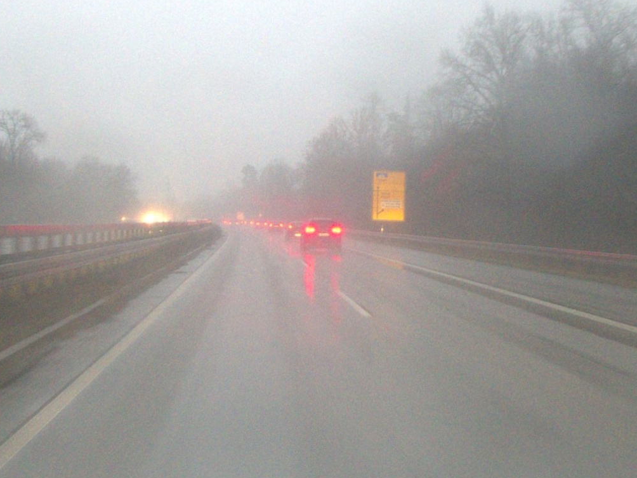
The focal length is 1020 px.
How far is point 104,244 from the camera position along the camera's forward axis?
25828 millimetres

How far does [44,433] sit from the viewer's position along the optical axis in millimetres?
7478

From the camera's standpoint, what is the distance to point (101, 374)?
1007 cm

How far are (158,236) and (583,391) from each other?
32.8 m

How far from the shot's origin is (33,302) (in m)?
16.1

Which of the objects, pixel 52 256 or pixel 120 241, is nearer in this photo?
pixel 52 256

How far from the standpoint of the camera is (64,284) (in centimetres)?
2058

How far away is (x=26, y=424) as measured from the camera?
7568 millimetres

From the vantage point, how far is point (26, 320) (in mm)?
13094

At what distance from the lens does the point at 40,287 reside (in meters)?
18.1

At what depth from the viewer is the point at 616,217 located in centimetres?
4240

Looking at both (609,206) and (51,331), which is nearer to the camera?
(51,331)

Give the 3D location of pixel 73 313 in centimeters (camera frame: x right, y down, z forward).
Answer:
(-356, 104, 1478)

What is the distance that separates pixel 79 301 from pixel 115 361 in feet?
21.7

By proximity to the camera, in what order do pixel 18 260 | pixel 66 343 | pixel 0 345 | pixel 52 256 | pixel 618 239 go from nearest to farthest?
pixel 0 345 → pixel 66 343 → pixel 18 260 → pixel 52 256 → pixel 618 239

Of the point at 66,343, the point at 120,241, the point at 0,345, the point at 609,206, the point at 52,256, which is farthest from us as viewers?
the point at 609,206

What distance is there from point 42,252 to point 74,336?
15.8 feet

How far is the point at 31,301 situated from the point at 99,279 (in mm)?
5063

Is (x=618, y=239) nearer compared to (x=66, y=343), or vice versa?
(x=66, y=343)

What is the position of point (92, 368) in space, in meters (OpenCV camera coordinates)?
(-2.32, 1.26, 10.46)

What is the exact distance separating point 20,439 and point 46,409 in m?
0.95

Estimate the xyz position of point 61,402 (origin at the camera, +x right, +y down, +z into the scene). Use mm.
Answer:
(-2141, 1296, 8487)

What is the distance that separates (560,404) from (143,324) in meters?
7.26
